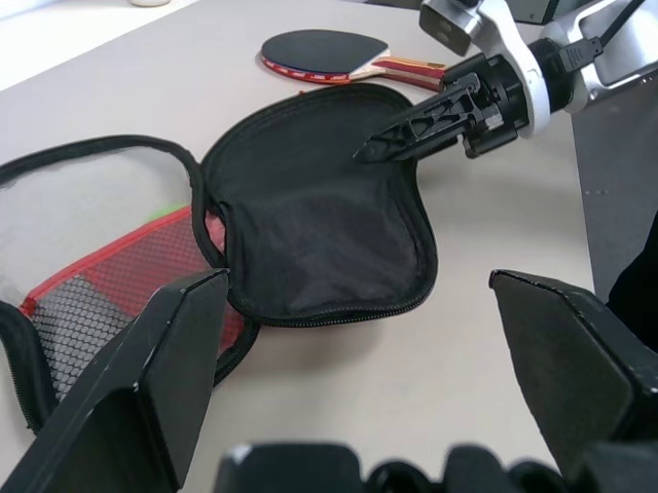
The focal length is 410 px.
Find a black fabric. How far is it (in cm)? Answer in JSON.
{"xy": [330, 240], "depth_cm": 24.0}
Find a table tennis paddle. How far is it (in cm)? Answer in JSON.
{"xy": [314, 55], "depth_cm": 50.1}
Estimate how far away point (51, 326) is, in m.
0.208
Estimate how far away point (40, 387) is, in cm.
18.9
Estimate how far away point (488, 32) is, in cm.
25.2
